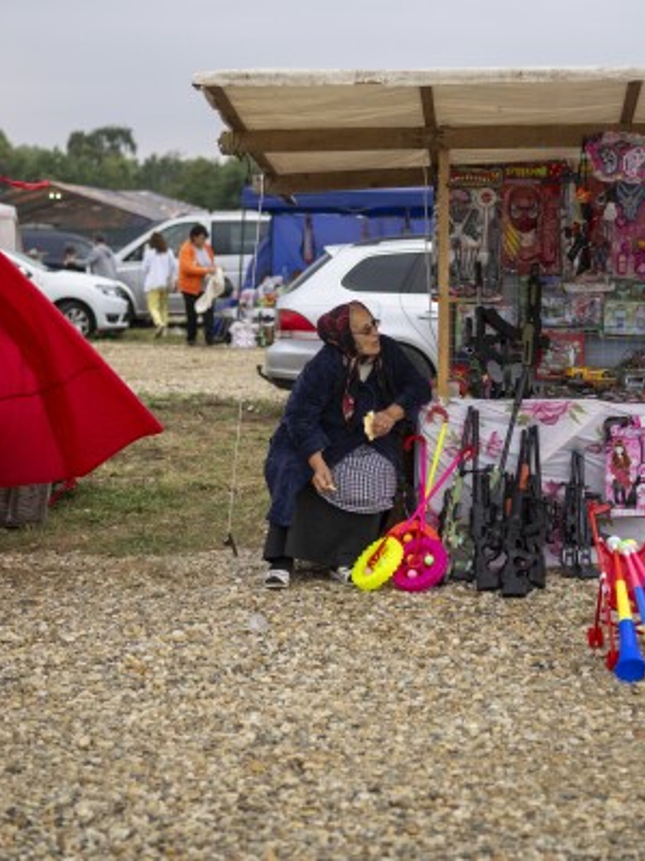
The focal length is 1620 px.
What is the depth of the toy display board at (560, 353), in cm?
914.8
